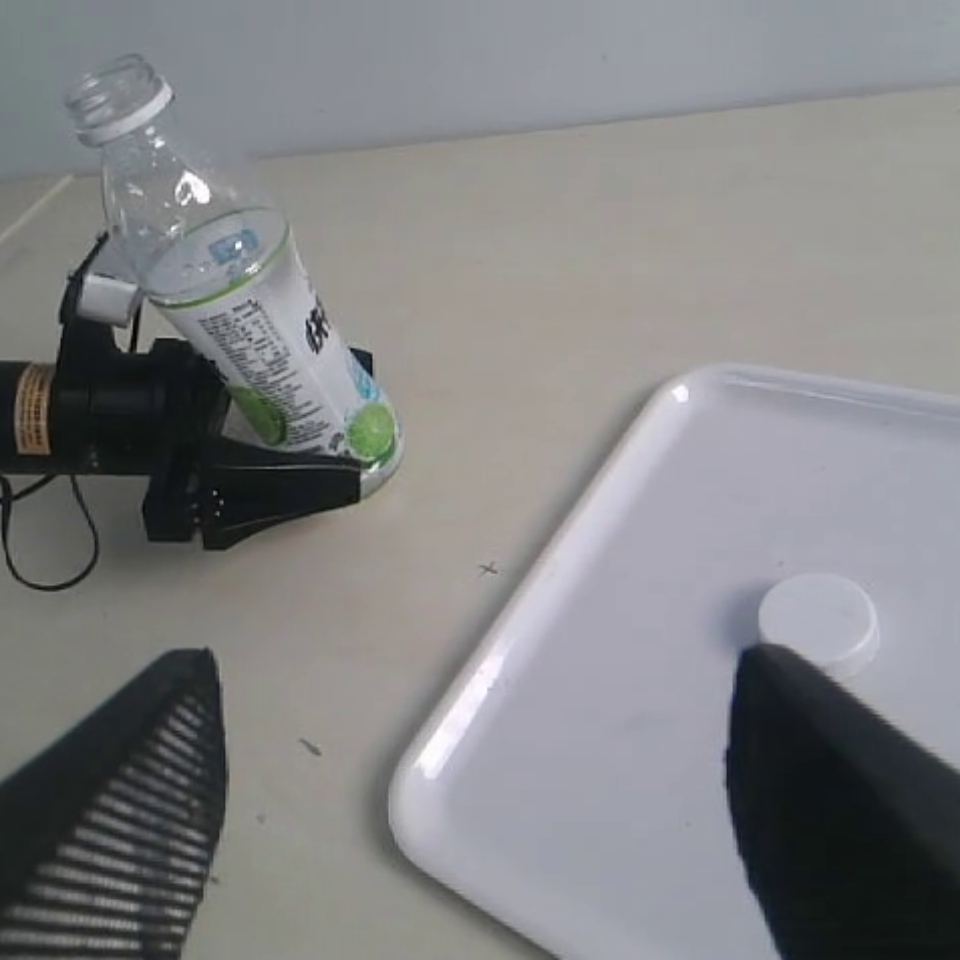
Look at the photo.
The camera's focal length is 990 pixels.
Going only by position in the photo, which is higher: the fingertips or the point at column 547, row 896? The fingertips.
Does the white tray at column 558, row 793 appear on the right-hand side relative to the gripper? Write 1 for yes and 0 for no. 1
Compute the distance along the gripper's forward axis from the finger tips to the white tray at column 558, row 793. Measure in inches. 7.4 in.
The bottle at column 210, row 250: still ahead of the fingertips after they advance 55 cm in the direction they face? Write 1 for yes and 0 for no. 0
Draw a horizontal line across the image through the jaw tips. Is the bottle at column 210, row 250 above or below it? Above.
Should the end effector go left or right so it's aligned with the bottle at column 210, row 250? Left.
